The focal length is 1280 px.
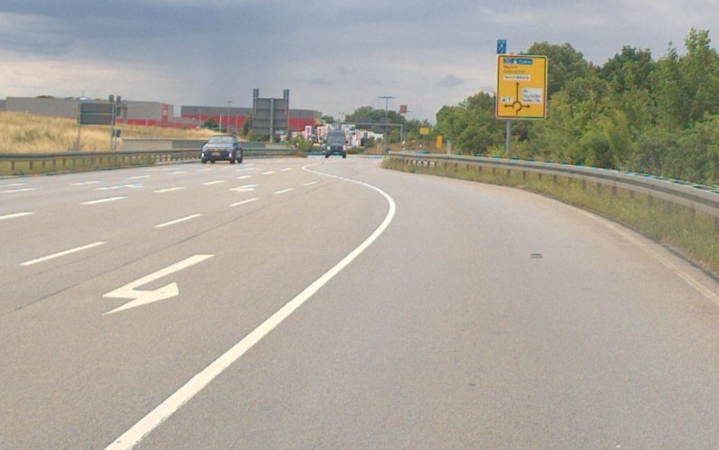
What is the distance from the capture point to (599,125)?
2022 inches

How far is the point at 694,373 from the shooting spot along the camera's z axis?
805 centimetres

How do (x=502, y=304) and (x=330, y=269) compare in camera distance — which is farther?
(x=330, y=269)

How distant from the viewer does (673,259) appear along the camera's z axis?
15438mm

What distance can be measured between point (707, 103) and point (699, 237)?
74.5ft

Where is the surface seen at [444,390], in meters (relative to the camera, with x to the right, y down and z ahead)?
(0.51, 0.95, 7.82)

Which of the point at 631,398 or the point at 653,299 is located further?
the point at 653,299

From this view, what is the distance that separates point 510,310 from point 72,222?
1304 cm

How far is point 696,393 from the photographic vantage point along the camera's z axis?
24.6ft

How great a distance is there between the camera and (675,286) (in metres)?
12.7

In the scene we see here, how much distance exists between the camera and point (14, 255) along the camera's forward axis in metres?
16.5

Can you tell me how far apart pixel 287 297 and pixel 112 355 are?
10.7 ft

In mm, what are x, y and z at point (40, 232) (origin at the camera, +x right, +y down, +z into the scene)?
(-4841, 75, 20540)

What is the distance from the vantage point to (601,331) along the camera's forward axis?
32.6 feet

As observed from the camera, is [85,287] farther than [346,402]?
Yes

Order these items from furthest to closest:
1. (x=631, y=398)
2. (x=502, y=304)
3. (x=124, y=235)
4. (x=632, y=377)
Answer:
(x=124, y=235)
(x=502, y=304)
(x=632, y=377)
(x=631, y=398)

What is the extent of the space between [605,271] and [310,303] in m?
4.09

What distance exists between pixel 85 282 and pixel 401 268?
134 inches

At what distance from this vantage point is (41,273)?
14754 millimetres

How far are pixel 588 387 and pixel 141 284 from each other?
664 cm

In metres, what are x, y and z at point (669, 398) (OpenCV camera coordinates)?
(1.81, 0.97, 7.42)

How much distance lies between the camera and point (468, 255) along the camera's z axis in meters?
16.2

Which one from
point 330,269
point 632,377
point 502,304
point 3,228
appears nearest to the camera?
point 632,377
